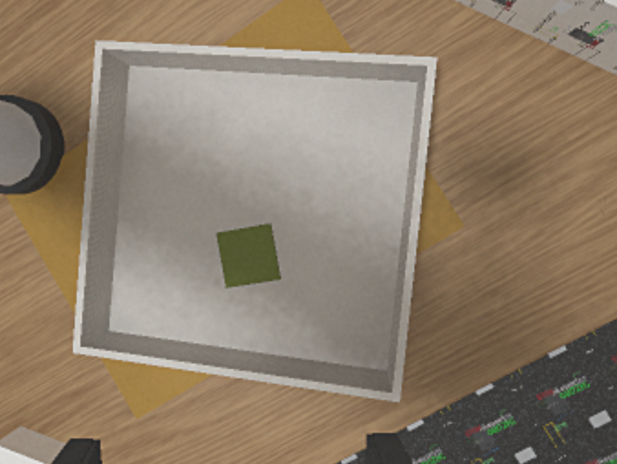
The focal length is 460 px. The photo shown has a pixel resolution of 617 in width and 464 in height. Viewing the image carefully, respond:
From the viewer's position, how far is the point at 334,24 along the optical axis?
1.249ft

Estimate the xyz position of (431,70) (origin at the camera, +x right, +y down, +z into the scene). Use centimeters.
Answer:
(8.8, -11.7, 33.0)

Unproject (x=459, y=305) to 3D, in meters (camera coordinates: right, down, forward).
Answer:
(0.124, 0.061, 0.390)

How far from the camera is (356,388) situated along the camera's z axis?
349 millimetres

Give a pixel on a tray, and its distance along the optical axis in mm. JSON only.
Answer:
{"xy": [245, 168], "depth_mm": 392}

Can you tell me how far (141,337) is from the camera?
0.405 meters

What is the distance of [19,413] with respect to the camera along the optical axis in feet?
1.412

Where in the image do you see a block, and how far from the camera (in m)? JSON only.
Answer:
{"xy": [20, 463], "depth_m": 0.397}

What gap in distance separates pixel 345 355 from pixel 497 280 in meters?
0.140

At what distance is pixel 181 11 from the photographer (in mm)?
393

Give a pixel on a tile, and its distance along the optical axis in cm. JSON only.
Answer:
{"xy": [249, 256], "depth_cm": 39.3}

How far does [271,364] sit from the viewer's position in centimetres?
37.6

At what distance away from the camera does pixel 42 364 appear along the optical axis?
0.425 metres

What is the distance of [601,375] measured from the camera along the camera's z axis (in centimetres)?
123.6
